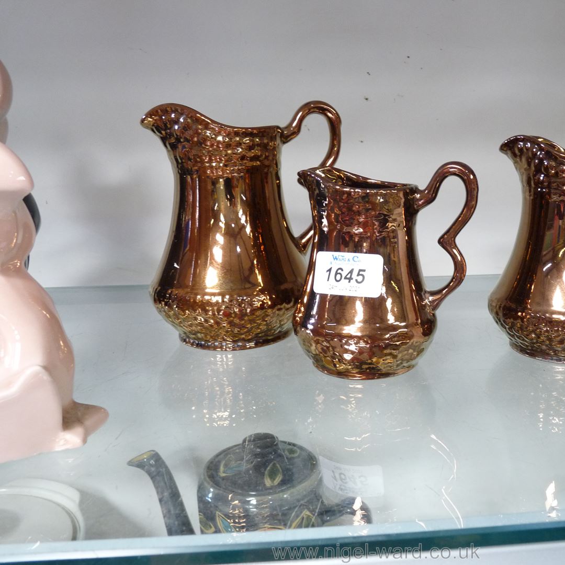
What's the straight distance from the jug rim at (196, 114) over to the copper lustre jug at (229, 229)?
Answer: 0.074 m
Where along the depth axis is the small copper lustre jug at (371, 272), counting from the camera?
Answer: 0.589 m
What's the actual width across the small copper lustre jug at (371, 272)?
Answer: 0.117 m
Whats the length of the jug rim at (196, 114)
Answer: 0.084 m
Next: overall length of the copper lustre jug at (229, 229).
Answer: 0.142 m
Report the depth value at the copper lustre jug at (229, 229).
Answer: 0.637 m
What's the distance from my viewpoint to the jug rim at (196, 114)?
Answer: 0.621 m
